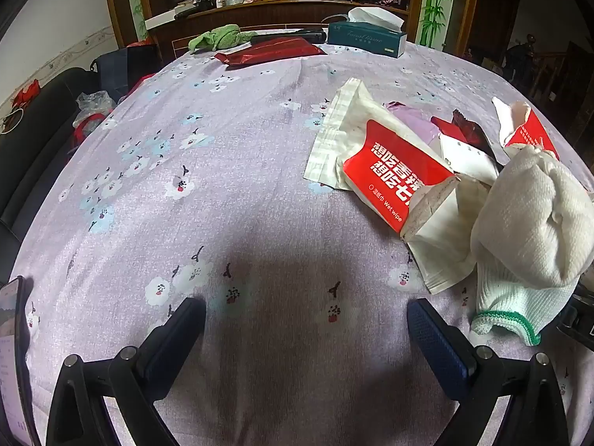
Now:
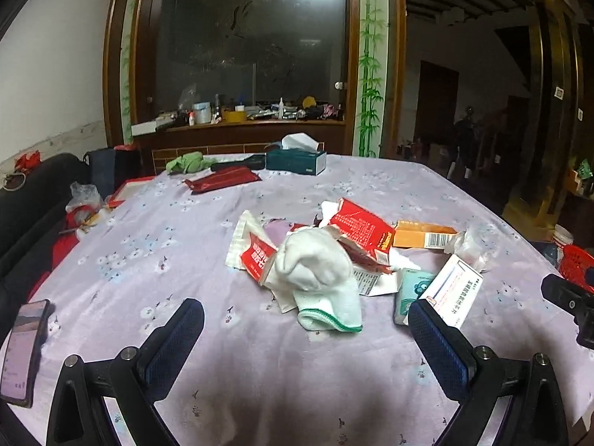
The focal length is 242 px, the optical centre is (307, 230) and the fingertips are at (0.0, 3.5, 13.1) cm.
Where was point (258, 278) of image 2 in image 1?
[395, 222]
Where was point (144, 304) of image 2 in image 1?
[151, 270]
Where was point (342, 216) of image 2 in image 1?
[527, 132]
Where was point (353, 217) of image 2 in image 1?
[535, 135]
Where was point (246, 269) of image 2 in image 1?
[355, 193]
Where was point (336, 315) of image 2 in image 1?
[532, 321]
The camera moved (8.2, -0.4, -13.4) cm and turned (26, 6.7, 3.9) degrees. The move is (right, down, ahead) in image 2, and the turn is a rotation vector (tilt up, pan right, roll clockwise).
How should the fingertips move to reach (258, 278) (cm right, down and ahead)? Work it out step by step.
In image 1: (395, 222)
Lens distortion: small
Without the rotation = (395, 222) rotated by (-26, -6.7, -3.9) degrees = (373, 331)
Shift in x = 373 - 258 = 115 px
Pixels from centre = 373 - 307 = 66 px
Depth = (focal length × move right - pixels from centre × move ahead) / shift = (242 × 8.2 - 66 × (-13.4)) / 115 = (1984.4 - (-884.4)) / 115 = 2868.8 / 115 = 24.9 cm
Right of the camera ≈ -5.2 cm
Down from the camera ≈ 5.1 cm
From the fingertips = (right, down, depth) - fingertips = (-5.2, 5.1, 24.9) - (0.0, 3.5, 13.1) = (-5.2, 1.6, 11.8) cm
Between the fingers? no
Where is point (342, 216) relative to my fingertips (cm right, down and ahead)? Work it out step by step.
In image 1: (527, 132)
Lens distortion: too large to triangulate
Estimated depth ≈ 26.3 cm
Right of the camera = (x - centre x) × depth / focal length = (342 - 307) × 26.3 / 242 = 3.8 cm
Down from the camera = (y - centre y) × depth / focal length = (216 - 230) × 26.3 / 242 = -1.5 cm
From the fingertips = (right, down, depth) - fingertips = (3.8, -1.5, 26.3) - (0.0, 3.5, 13.1) = (3.8, -5.0, 13.2) cm
Between the fingers? no
